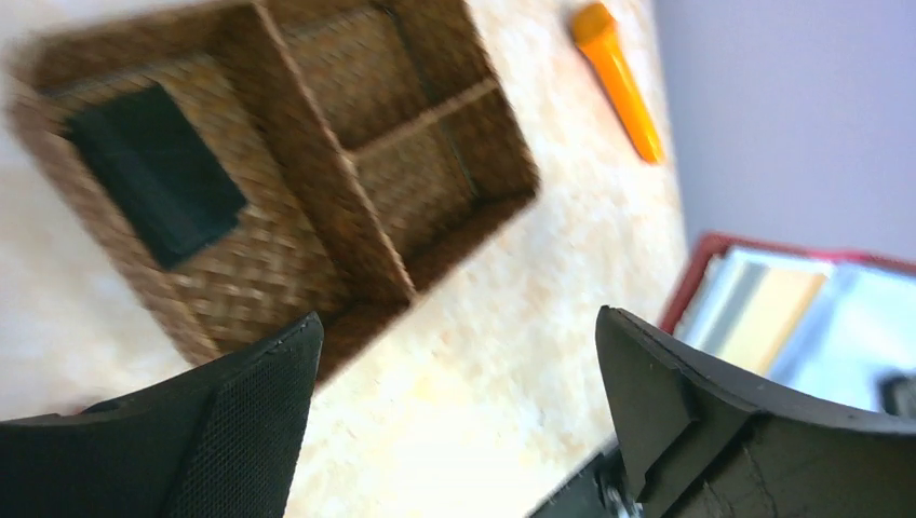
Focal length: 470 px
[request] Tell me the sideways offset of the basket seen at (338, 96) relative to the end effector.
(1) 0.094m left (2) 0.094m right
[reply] 1
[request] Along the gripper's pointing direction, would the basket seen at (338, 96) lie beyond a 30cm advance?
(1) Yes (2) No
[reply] 2
